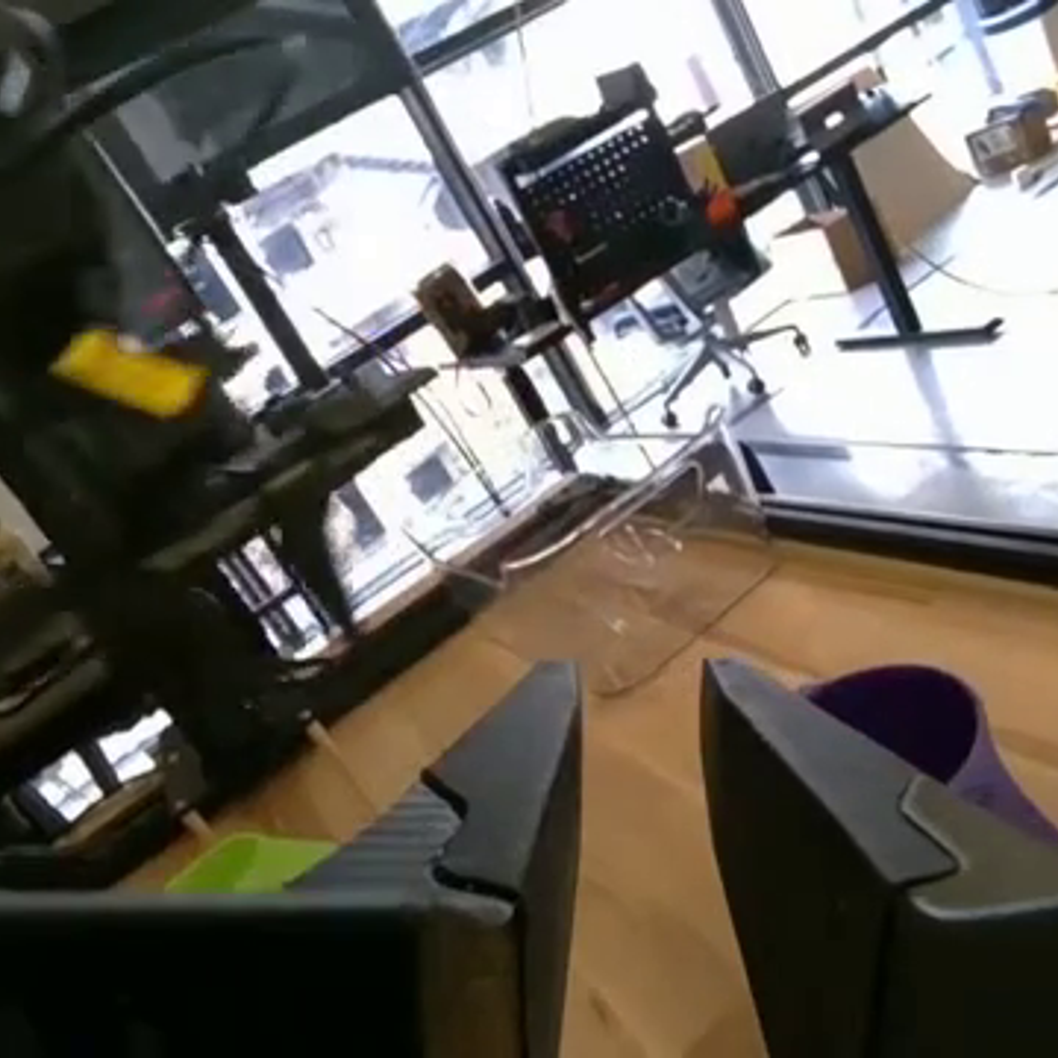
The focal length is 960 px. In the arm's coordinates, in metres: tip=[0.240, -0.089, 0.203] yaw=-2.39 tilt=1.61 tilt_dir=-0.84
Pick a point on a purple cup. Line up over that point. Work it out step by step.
Purple cup: at (909, 706)
Where the gripper would land: below the picture
Error right in the picture ≈ 0.048 m
Error up in the picture ≈ 0.224 m
Picture right, in the arm's axes = (cos(yaw), sin(yaw)) = (cos(-2.39), sin(-2.39)) = (-0.731, -0.683)
Picture up, in the arm's axes = (-sin(yaw), cos(yaw)) = (0.683, -0.731)
Move = error right × picture right + error up × picture up = 0.048 × (-0.731, -0.683) + 0.224 × (0.683, -0.731) = (0.118, -0.197) m
New position = tip + move = (0.240, -0.089) + (0.118, -0.197) = (0.358, -0.286) m
Length of the move = √(0.118² + (-0.197)²) = 0.230 m
Already lined up (within 0.02 m)? 0.230 ≥ 0.02, so no
